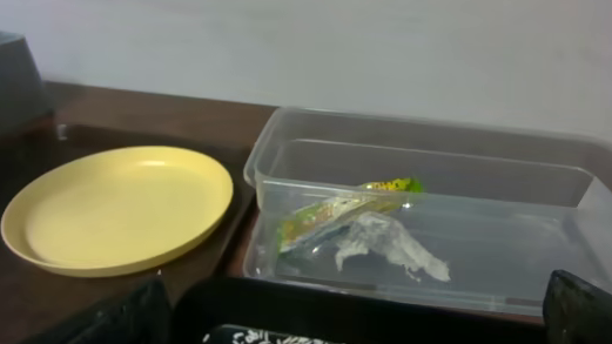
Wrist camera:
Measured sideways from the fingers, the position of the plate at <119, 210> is 21.8 cm to the left.
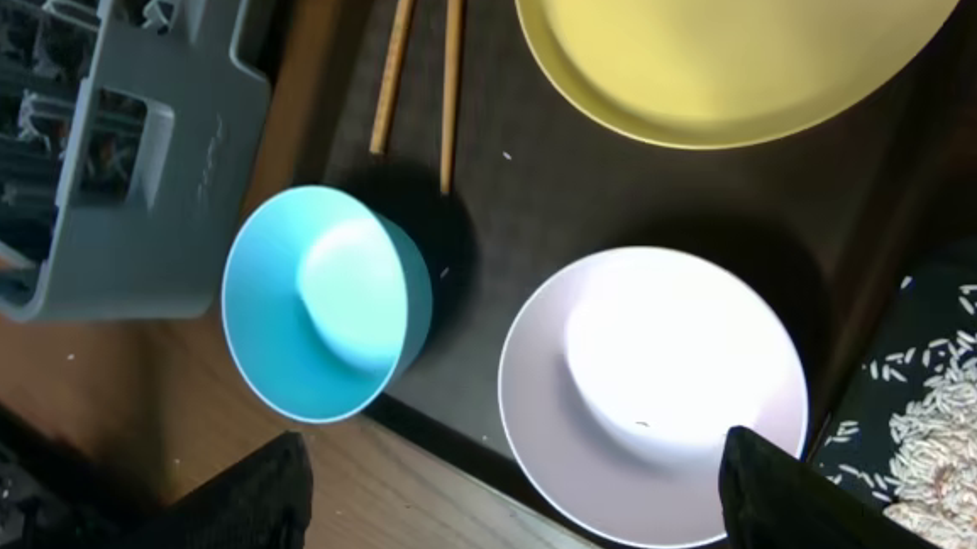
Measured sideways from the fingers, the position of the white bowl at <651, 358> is 6.6 cm to the right.
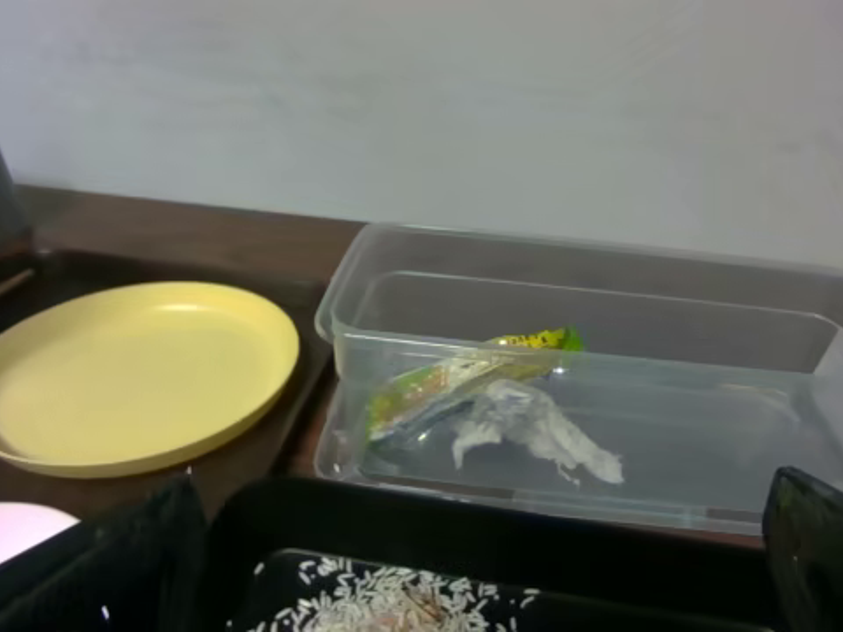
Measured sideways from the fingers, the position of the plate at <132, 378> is 21.6 cm to the left.
